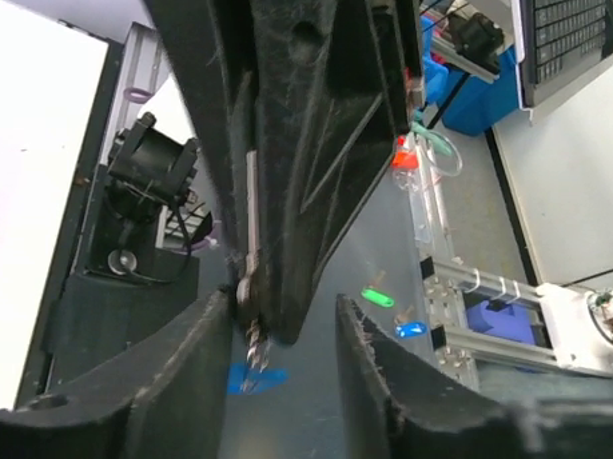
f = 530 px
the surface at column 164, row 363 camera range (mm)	91
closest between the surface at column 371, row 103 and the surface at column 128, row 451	surface at column 128, row 451
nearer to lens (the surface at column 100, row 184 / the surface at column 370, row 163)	surface at column 370, row 163
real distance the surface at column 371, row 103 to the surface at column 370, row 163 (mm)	23
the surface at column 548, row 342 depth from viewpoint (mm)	906
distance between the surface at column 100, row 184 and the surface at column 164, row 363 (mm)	563
